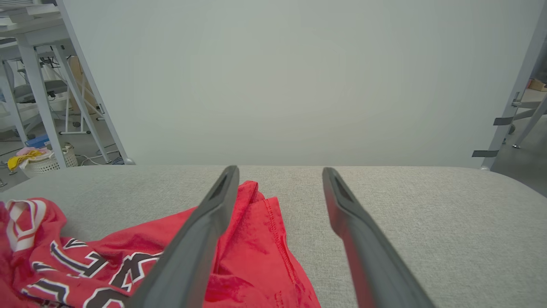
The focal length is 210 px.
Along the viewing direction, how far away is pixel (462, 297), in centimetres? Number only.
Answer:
17.8
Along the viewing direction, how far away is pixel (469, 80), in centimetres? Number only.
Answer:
47.9
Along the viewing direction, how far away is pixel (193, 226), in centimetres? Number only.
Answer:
7.2
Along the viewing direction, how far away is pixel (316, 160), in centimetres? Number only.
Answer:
65.0
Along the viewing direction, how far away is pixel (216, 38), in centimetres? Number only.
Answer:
53.9
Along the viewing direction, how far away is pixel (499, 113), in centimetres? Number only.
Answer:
49.9
